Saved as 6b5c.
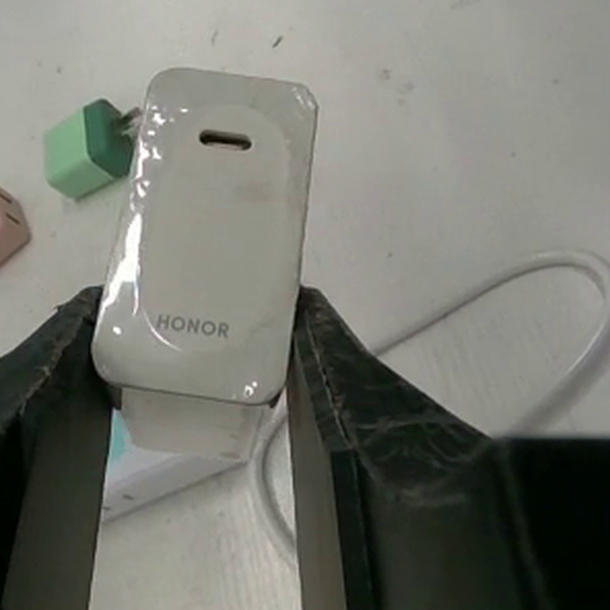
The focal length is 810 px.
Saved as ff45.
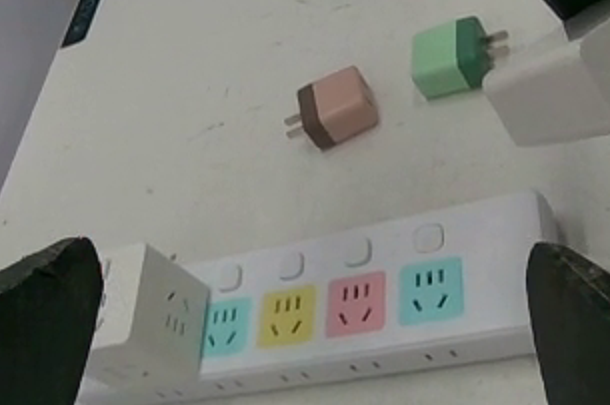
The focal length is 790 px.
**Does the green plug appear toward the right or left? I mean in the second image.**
right

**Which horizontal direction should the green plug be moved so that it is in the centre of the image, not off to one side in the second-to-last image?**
right

